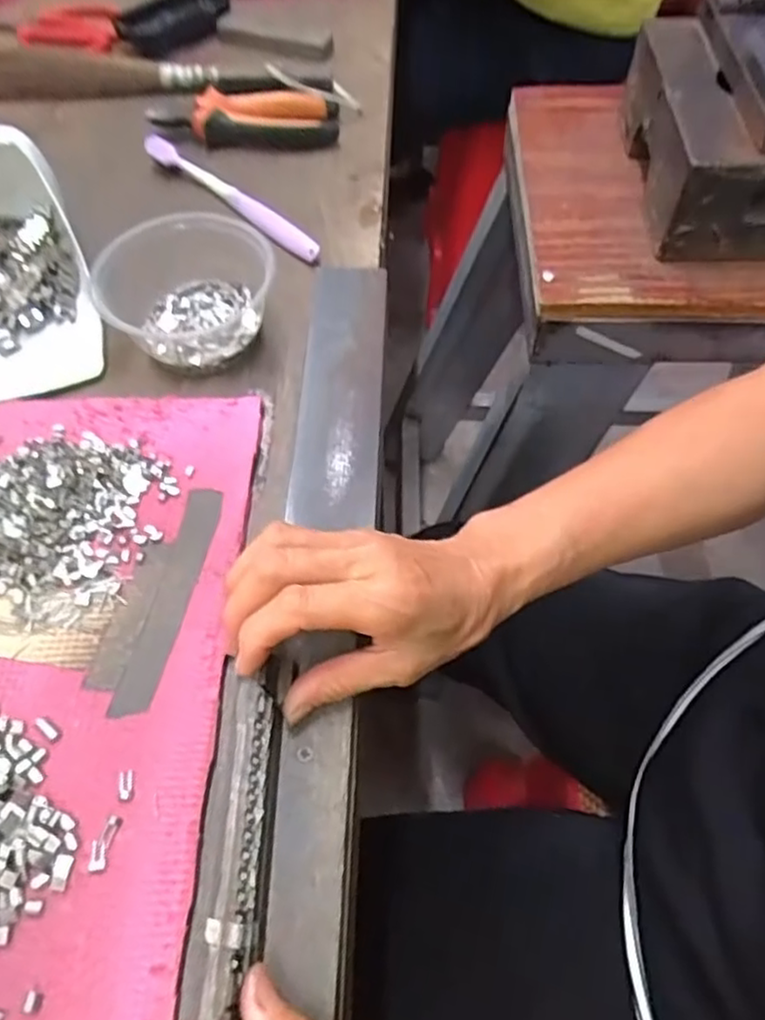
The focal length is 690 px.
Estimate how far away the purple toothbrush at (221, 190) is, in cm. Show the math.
Edge pixels: (145, 139), (319, 258)
Physical span parallel to the image plane ≈ 15.8 cm
Span in pixels = √((319 − 145)² + (258 − 139)²) = 211 px
Depth = focal length × physical span / span in pixels = 690 × 15.8 / 211 = 51.7 cm
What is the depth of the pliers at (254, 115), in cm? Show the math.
Edge pixels: (146, 114), (337, 120)
Physical span parallel to the image plane ≈ 15.5 cm
Span in pixels = √((337 − 146)² + (120 − 114)²) = 191 px
Depth = focal length × physical span / span in pixels = 690 × 15.5 / 191 = 56.0 cm
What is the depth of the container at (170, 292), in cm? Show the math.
Edge pixels: (89, 280), (273, 280)
Physical span parallel to the image plane ≈ 11.6 cm
Span in pixels = 273 − 89 = 184 px
Depth = focal length × physical span / span in pixels = 690 × 11.6 / 184 = 43.5 cm
